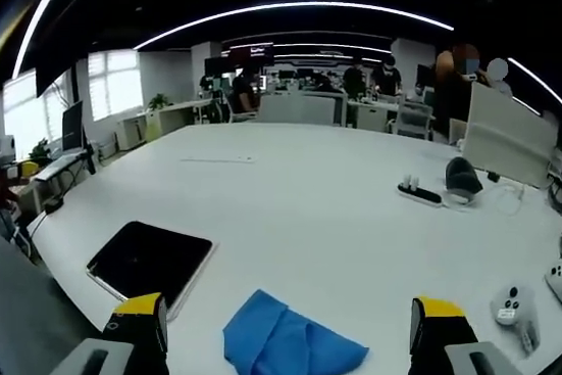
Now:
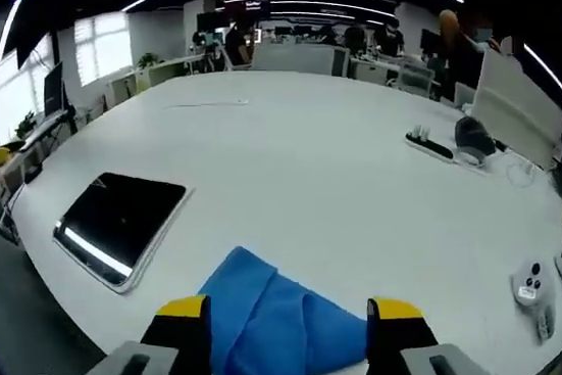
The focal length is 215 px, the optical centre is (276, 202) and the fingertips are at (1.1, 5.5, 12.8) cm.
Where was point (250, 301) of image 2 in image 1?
[268, 328]
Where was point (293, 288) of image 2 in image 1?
[299, 319]
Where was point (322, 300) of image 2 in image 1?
[321, 328]
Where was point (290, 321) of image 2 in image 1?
[297, 341]
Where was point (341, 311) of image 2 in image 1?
[335, 335]
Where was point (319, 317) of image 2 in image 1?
[318, 339]
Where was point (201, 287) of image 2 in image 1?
[231, 319]
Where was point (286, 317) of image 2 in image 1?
[294, 338]
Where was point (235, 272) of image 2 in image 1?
[256, 308]
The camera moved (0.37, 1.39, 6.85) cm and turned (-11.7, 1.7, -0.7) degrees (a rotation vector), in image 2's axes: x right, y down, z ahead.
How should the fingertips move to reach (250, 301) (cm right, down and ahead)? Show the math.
Match in image 1: (268, 328)
Lens distortion: too large to triangulate
Estimated depth ~ 14.9 cm
Right of the camera ~ -2.0 cm
Down from the camera ~ 7.5 cm
From the fingertips = (right, down, depth) - fingertips = (-2.0, 7.5, 14.9) - (1.1, 5.5, 12.8) = (-3.1, 2.0, 2.1) cm
Between the fingers? no
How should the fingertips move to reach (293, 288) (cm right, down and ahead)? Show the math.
Match in image 1: (299, 319)
Lens distortion: too large to triangulate
Estimated depth ~ 15.9 cm
Right of the camera ~ 1.3 cm
Down from the camera ~ 6.8 cm
From the fingertips = (right, down, depth) - fingertips = (1.3, 6.8, 15.9) - (1.1, 5.5, 12.8) = (0.2, 1.3, 3.1) cm
Between the fingers? no
